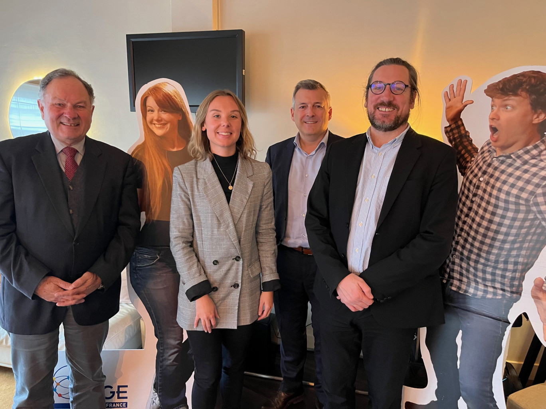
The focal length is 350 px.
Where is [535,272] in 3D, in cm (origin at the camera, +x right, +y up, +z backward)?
(120, -31, -159)

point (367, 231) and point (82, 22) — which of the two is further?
point (82, 22)

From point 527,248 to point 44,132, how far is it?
7.86 feet

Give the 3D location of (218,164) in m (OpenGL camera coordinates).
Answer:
(-0.27, 0.20, -1.70)

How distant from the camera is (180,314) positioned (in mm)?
1688

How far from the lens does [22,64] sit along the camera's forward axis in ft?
10.5

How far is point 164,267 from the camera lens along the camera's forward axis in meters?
2.06

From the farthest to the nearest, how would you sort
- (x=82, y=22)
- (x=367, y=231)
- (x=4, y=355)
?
1. (x=82, y=22)
2. (x=4, y=355)
3. (x=367, y=231)

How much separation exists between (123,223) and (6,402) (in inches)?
62.8

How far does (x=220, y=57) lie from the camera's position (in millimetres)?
2613

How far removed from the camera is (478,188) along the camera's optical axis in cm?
171

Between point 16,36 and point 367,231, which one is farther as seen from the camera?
point 16,36

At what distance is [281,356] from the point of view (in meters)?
2.29

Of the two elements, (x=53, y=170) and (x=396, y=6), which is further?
(x=396, y=6)

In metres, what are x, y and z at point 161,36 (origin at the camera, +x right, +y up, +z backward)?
(-0.83, 1.26, -2.60)

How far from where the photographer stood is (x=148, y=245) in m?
2.05

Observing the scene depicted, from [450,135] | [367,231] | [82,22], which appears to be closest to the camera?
[367,231]

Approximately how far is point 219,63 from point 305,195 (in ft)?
4.27

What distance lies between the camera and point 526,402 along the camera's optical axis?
1.81m

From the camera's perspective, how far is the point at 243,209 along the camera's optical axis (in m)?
1.65

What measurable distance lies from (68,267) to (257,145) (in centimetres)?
182

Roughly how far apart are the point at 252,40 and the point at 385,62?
163cm

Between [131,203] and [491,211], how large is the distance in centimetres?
182
